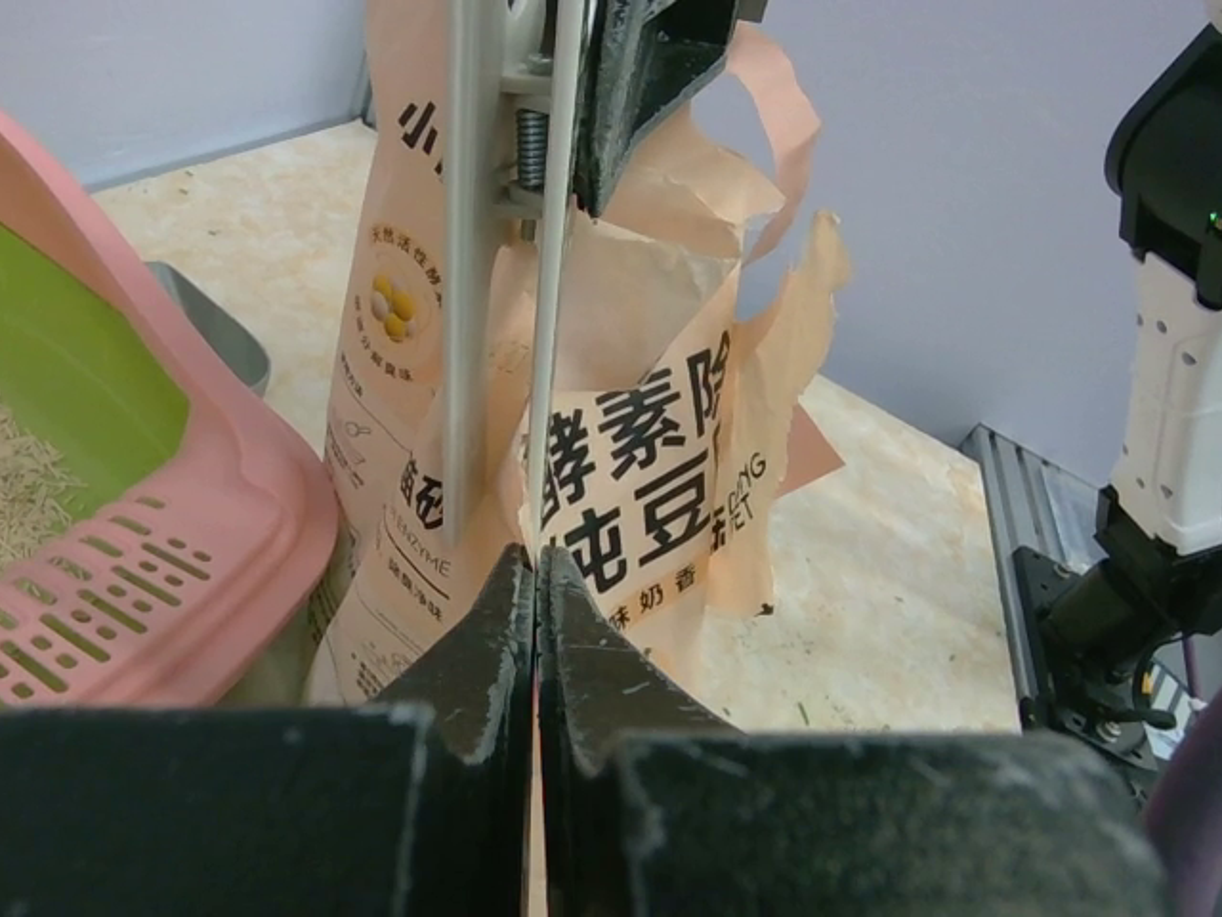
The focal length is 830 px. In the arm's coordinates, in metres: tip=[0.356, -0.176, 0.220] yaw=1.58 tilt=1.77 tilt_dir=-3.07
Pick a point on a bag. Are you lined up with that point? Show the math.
Bag: pixel (682, 381)
Going straight down, the gripper lands: below the image
Offset right in the image ≈ 0.031 m
Offset up in the image ≈ 0.056 m
Image right, in the arm's axes = (cos(yaw), sin(yaw)) = (cos(1.58), sin(1.58)) = (-0.009, 1.000)
Image up, in the arm's axes = (-sin(yaw), cos(yaw)) = (-1.000, -0.009)
Move = offset right × image right + offset up × image up = 0.031 × (-0.009, 1.000) + 0.056 × (-1.000, -0.009) = (-0.056, 0.030) m
New position = tip + move = (0.356, -0.176) + (-0.056, 0.030) = (0.300, -0.146) m
Length of the move = √((-0.056)² + 0.030²) = 0.064 m
Lined up (within 0.02 m)? 0.064 ≥ 0.02, so no
